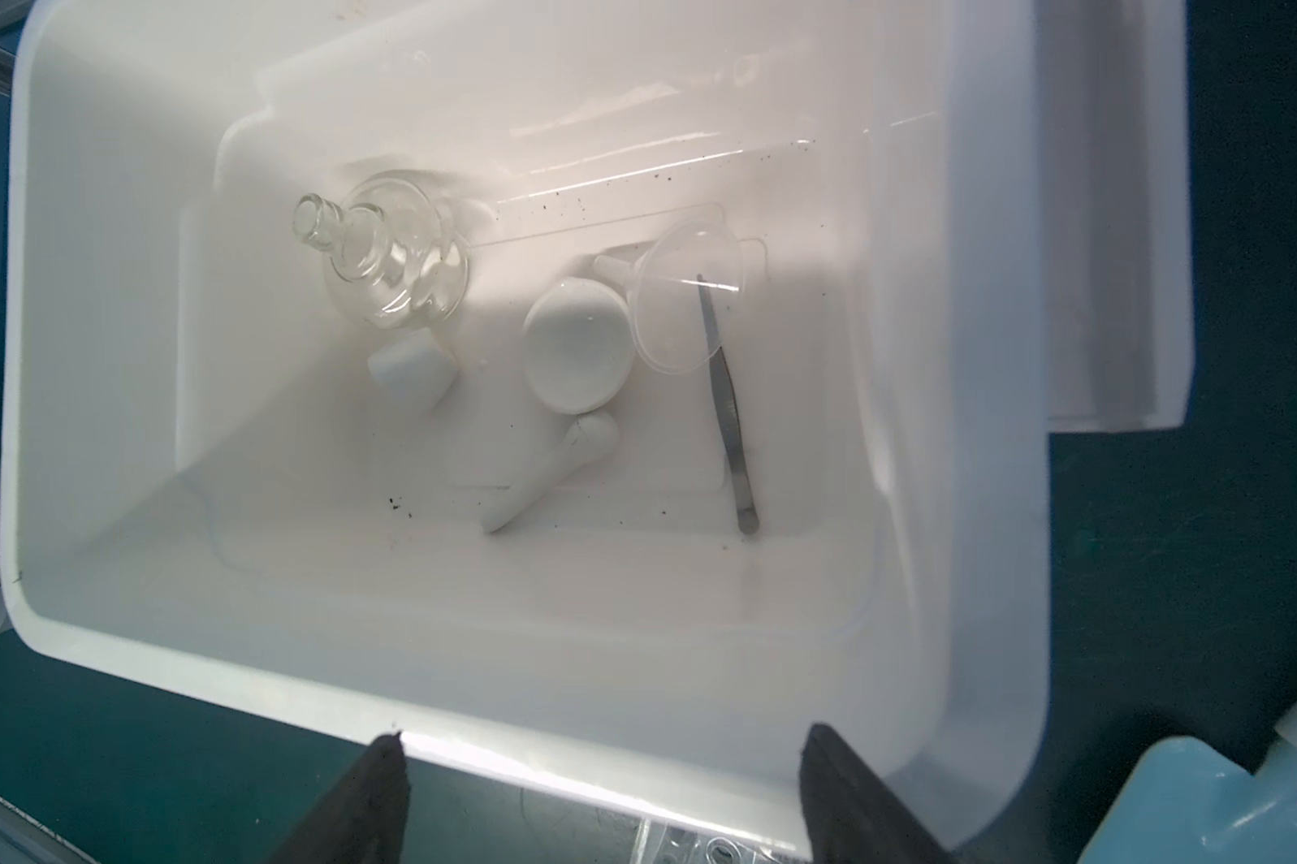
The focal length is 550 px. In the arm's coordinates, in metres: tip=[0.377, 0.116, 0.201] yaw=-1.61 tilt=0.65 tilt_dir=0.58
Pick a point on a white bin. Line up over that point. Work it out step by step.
White bin: pixel (248, 553)
Spot straight below the gripper: (635, 702)
Gap right in the picture ≈ -0.223 m
Gap up in the picture ≈ 0.011 m
Picture right, in the arm's axes = (cos(yaw), sin(yaw)) = (cos(-1.61), sin(-1.61)) = (-0.039, -0.999)
Picture up, in the arm's axes = (-sin(yaw), cos(yaw)) = (0.999, -0.039)
Move = gap right × picture right + gap up × picture up = -0.223 × (-0.039, -0.999) + 0.011 × (0.999, -0.039) = (0.020, 0.222) m
Goal = tip + move = (0.377, 0.116) + (0.020, 0.222) = (0.397, 0.338) m
Distance to move = √(0.020² + 0.222²) = 0.223 m
Lined up already (within 0.02 m)? 0.223 ≥ 0.02, so no
